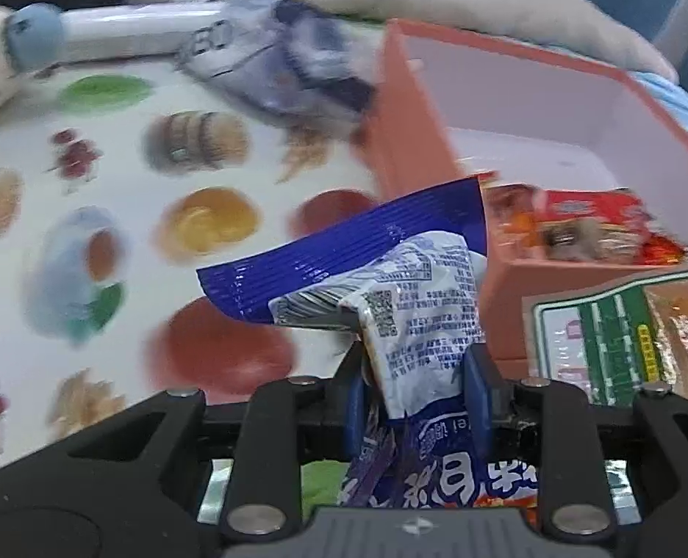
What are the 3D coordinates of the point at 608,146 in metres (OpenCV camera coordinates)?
(0.316, -0.157, 0.590)

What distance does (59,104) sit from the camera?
47.8 centimetres

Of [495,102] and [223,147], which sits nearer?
[223,147]

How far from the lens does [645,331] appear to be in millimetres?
203

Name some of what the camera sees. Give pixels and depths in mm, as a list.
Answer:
- printed cloth (17, 223): 373 mm
- blue-and-white snack bag (407, 310): 138 mm

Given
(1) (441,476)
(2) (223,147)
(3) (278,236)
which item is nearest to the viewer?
(1) (441,476)

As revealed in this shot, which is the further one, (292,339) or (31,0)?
(31,0)

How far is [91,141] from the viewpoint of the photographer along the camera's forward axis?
1.478ft

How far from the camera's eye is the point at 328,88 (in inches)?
19.54

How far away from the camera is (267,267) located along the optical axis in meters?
0.148

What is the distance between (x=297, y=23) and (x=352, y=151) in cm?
13.7

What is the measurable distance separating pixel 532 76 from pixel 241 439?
570 millimetres

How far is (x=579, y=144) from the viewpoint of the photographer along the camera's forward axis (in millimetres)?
620

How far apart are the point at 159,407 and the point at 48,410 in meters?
0.242

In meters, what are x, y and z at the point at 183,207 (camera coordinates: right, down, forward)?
(-0.129, -0.055, 0.424)

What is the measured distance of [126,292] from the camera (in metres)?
0.356

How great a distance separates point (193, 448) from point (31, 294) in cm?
31.2

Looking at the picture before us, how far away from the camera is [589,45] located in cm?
83.1
